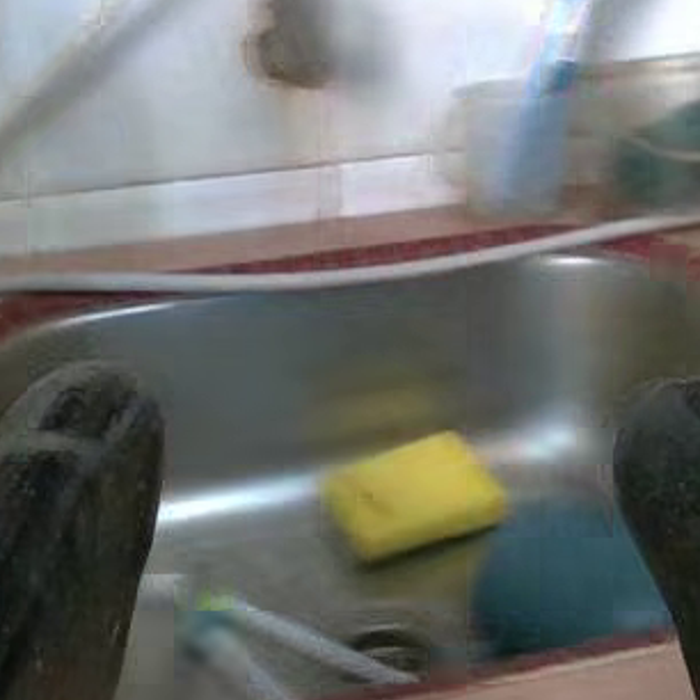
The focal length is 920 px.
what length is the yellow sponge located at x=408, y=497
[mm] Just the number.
96

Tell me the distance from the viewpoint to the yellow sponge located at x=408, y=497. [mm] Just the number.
538

